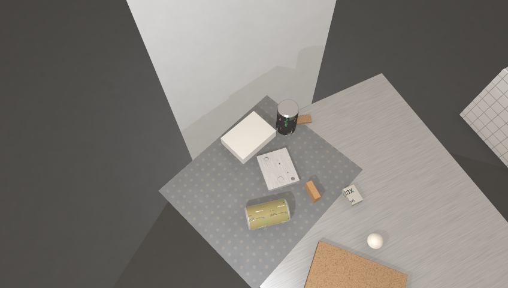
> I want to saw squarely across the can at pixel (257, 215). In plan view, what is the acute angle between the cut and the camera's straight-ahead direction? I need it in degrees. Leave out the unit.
13
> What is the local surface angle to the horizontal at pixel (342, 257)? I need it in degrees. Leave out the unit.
0
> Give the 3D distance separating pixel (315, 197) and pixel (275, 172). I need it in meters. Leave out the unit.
0.15
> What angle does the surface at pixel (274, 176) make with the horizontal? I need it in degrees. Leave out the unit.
1
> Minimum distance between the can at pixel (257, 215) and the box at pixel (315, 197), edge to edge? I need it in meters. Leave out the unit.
0.08
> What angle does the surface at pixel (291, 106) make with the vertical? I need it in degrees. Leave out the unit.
90
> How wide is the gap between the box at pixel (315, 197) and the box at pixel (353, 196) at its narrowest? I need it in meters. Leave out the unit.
0.08
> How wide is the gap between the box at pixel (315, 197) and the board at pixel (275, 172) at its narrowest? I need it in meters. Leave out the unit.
0.02
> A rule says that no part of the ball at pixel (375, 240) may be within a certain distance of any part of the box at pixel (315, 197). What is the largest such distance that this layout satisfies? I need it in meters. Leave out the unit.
0.17
